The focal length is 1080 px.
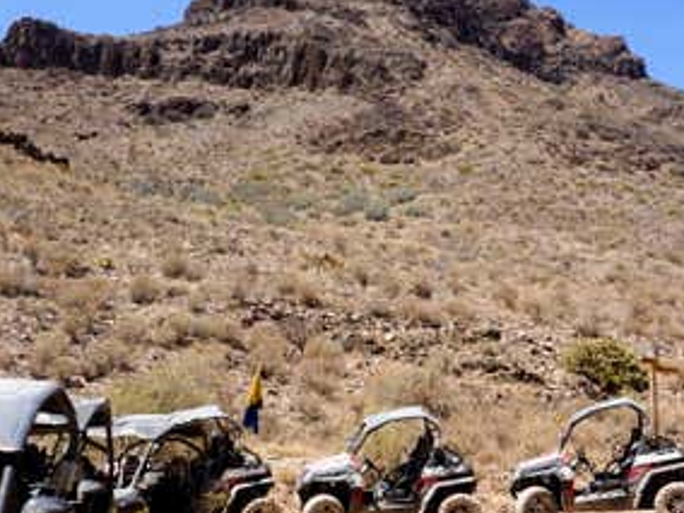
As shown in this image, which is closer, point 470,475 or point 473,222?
point 470,475

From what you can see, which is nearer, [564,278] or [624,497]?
[624,497]

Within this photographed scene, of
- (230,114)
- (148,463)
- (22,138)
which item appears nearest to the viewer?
(148,463)

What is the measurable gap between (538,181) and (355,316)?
1135 inches

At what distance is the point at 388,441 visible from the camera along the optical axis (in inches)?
664

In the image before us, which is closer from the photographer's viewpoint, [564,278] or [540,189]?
[564,278]

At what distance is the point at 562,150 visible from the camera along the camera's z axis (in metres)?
59.0

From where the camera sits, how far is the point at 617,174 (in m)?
57.0

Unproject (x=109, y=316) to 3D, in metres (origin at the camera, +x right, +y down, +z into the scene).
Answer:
(-4.90, 1.27, 22.33)

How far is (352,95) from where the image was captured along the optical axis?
222 feet

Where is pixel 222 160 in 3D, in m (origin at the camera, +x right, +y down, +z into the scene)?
(-6.44, -5.20, 57.68)

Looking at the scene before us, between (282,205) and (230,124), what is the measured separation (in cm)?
2065

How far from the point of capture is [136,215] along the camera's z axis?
3335cm

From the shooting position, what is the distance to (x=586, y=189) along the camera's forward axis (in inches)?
2039

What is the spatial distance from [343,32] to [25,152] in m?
35.8

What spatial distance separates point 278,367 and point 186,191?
27.4 meters

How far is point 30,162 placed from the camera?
4175 cm

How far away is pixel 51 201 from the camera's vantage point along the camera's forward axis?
33.3m

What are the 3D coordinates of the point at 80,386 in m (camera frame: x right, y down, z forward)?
(-4.59, 2.29, 18.57)

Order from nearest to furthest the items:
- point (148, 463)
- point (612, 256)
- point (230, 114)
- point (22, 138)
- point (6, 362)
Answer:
1. point (148, 463)
2. point (6, 362)
3. point (612, 256)
4. point (22, 138)
5. point (230, 114)

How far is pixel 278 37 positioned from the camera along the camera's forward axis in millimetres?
73963

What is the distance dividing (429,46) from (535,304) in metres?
53.6

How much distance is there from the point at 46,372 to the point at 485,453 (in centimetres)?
767
